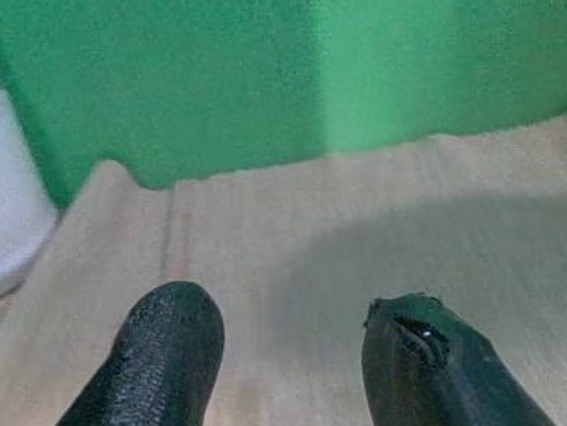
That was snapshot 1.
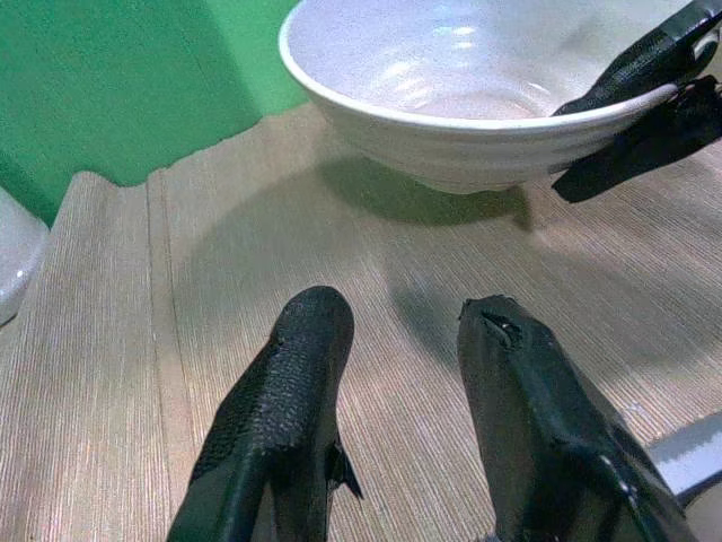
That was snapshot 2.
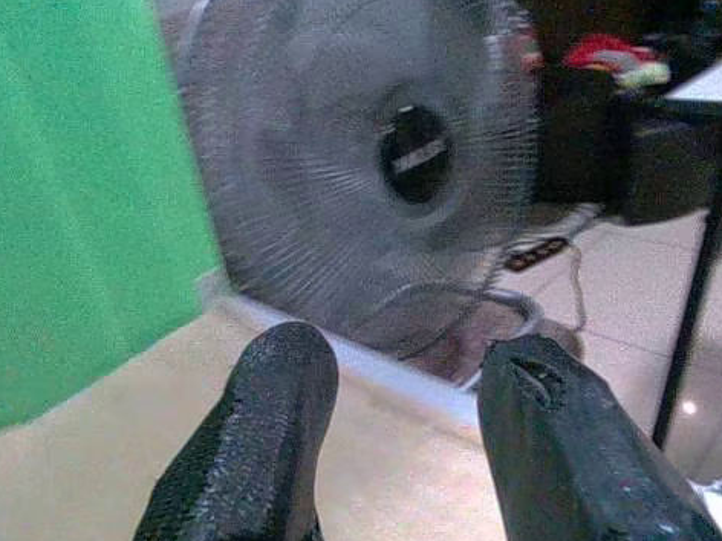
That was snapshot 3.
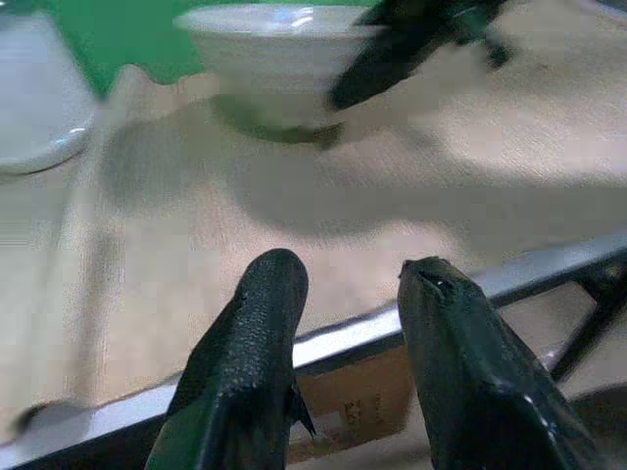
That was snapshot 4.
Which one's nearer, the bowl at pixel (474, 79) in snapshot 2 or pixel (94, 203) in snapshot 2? the bowl at pixel (474, 79) in snapshot 2
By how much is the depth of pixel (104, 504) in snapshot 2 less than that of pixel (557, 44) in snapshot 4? 18.1 centimetres
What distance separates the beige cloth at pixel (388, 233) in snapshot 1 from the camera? roughly 32.6 centimetres
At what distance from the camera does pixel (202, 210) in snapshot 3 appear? roughly 42.3 centimetres
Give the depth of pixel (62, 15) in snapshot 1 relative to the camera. roughly 35.0 centimetres
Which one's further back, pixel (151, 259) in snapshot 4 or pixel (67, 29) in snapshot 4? pixel (67, 29) in snapshot 4
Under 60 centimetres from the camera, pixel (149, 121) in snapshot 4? yep
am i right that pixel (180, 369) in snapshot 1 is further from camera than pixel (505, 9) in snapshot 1 nope
